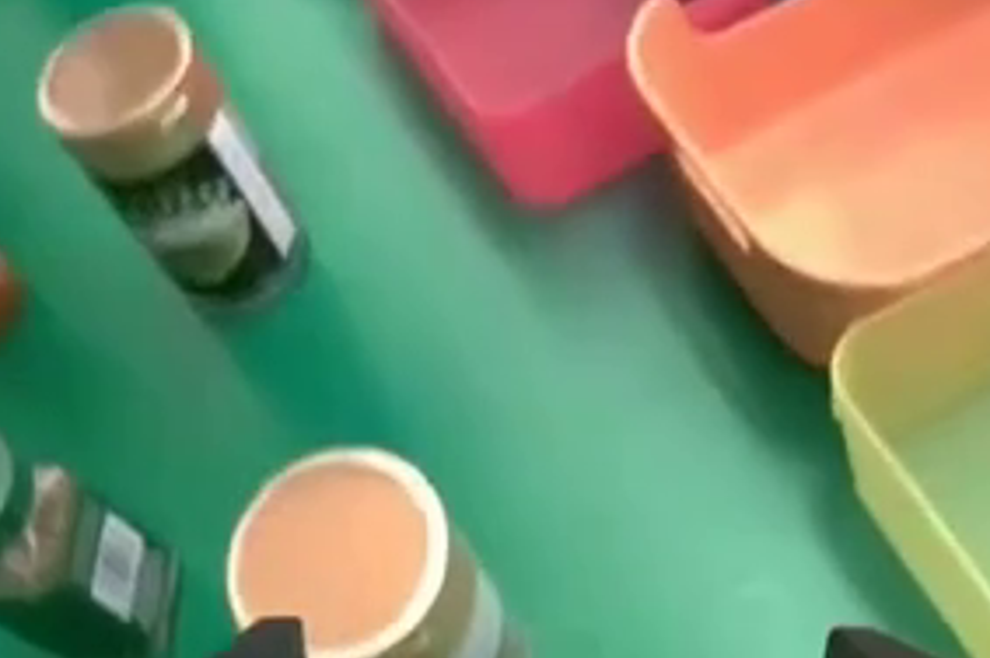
Where should a robot be, right or left of the orange tray at pixel [911, 113], to pull it away from the side edge of the picture it's nearest? Answer in JSON.
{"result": "left"}
Where would you grab the orange tray at pixel [911, 113], its left or right side, to pull it in toward the middle of the image? Answer in JSON.
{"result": "left"}
